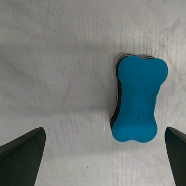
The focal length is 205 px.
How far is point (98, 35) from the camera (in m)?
0.162
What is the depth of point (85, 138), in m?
0.191
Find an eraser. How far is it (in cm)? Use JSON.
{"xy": [138, 99], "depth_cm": 16.2}
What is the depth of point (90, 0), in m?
0.153
